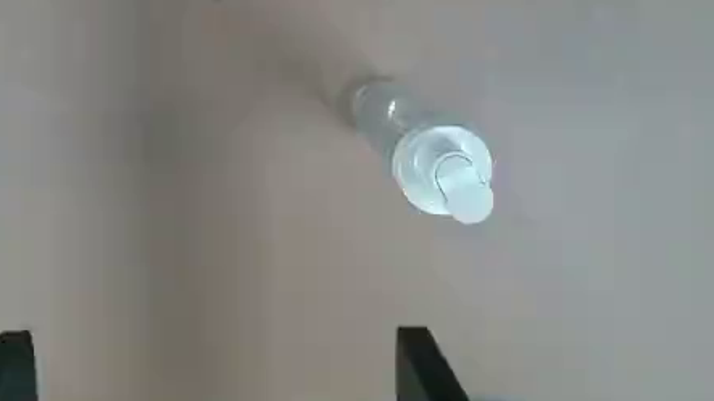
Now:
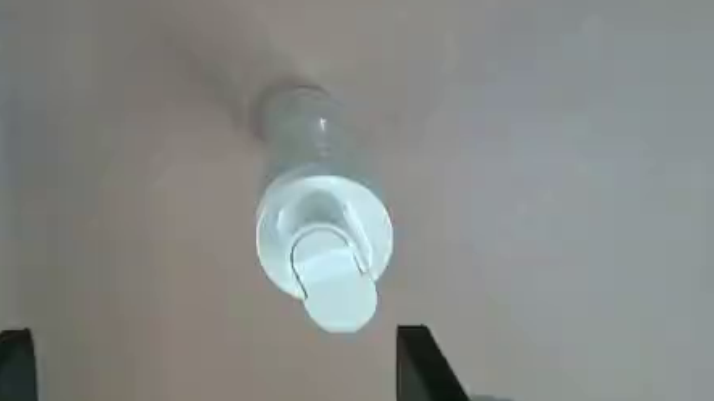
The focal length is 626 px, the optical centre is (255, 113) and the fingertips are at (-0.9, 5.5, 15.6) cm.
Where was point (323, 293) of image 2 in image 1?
[459, 197]
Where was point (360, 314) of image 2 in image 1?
[484, 208]
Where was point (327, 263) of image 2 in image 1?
[461, 176]
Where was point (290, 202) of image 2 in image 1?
[422, 146]
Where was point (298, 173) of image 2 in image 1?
[423, 128]
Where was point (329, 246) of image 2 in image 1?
[459, 166]
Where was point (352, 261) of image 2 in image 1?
[476, 175]
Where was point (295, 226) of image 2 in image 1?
[430, 161]
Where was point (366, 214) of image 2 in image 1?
[476, 150]
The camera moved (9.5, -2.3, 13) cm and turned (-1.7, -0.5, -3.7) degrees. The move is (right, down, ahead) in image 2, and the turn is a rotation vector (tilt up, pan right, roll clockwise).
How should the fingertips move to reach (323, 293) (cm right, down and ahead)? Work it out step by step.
Match in image 1: (459, 197)
Lens distortion: small
Corrected for the turn = (459, 197) rotated by (1.7, 0.5, 3.7) degrees = (459, 192)
Parallax in x = 459 - 323 = 136 px
Pixels from centre = 459 - 255 = 204 px
Depth = (focal length * move right - pixels from centre * move ahead) / parallax = (626 * 9.5 - 204 * 13) / 136 = (5947 - 2652) / 136 = 3295 / 136 = 24.2 cm
Right of the camera = (x - centre x) * depth / focal length = (323 - 255) * 24.2 / 626 = 2.6 cm
Down from the camera = (y - centre y) * depth / focal length = (293 - 113) * 24.2 / 626 = 7.0 cm
From the fingertips = (right, down, depth) - fingertips = (2.6, 7.0, 24.2) - (-0.9, 5.5, 15.6) = (3.5, 1.5, 8.6) cm
Between the fingers? no
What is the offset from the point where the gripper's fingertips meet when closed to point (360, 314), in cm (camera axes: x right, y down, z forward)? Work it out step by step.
Match in image 1: (484, 208)
Lens distortion: small
Corrected for the turn = (484, 208) rotated by (1.7, 0.5, 3.7) degrees = (483, 204)
Parallax in x = 483 - 360 = 123 px
Pixels from centre = 483 - 255 = 228 px
Depth = (focal length * move right - pixels from centre * move ahead) / parallax = (626 * 9.5 - 228 * 13) / 123 = (5947 - 2964) / 123 = 2983 / 123 = 24.3 cm
Right of the camera = (x - centre x) * depth / focal length = (360 - 255) * 24.3 / 626 = 4.1 cm
Down from the camera = (y - centre y) * depth / focal length = (314 - 113) * 24.3 / 626 = 7.8 cm
From the fingertips = (right, down, depth) - fingertips = (4.1, 7.8, 24.3) - (-0.9, 5.5, 15.6) = (5.0, 2.3, 8.7) cm
Between the fingers? no
